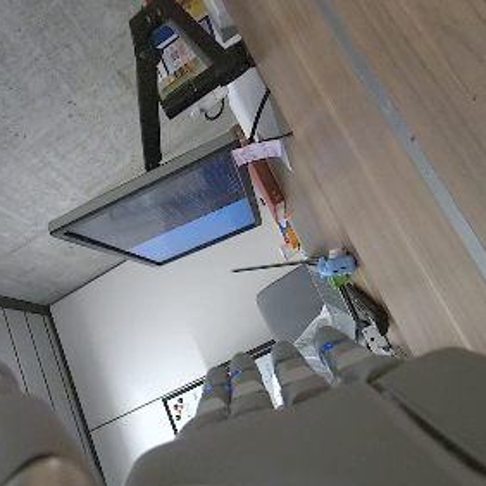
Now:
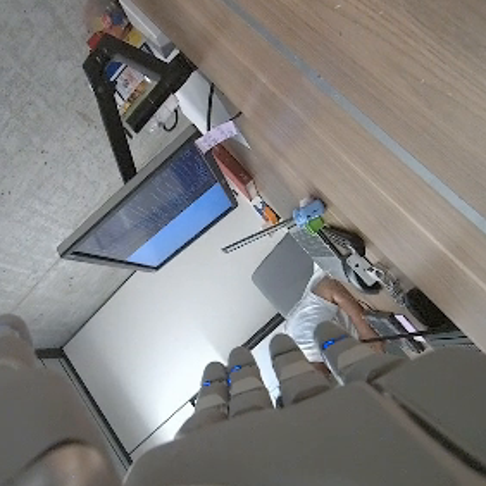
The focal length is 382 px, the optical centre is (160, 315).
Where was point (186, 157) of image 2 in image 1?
[219, 165]
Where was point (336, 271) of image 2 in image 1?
[347, 328]
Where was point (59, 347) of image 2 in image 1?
[46, 304]
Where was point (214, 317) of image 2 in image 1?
[209, 324]
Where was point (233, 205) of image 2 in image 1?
[256, 223]
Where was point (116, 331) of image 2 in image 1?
[107, 307]
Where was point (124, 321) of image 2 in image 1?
[118, 298]
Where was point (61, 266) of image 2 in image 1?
hidden
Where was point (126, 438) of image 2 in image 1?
[91, 415]
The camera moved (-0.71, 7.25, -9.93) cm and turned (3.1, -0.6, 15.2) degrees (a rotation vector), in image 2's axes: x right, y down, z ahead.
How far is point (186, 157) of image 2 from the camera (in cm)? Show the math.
Same point in image 1: (219, 165)
Lens distortion: small, but non-square pixels can throw off triangulation
Depth by eye ≈ 79.0 cm
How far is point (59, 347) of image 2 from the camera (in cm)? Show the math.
Same point in image 1: (46, 304)
Lens distortion: small
Corrected for the turn = (46, 304) rotated by (-3.1, 0.6, -15.2) degrees = (54, 354)
Parallax in y = 354 - 347 = 7 px, too small to triangulate
Depth by eye ≈ 287.9 cm
